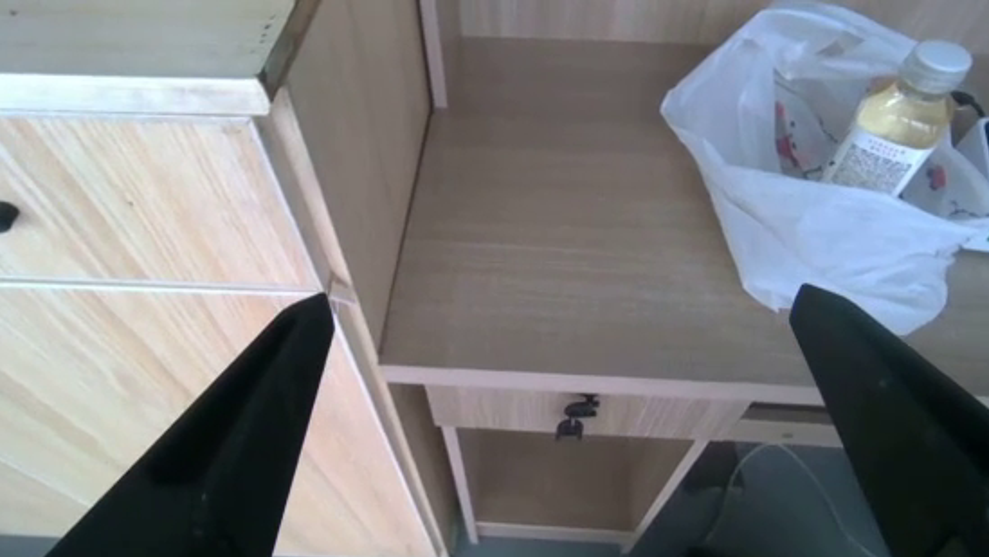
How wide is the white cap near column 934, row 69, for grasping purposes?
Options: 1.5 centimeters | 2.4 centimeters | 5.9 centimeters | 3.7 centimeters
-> 3.7 centimeters
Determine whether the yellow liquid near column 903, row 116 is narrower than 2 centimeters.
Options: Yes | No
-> No
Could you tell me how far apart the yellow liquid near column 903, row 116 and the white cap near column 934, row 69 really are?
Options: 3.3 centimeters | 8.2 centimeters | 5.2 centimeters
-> 3.3 centimeters
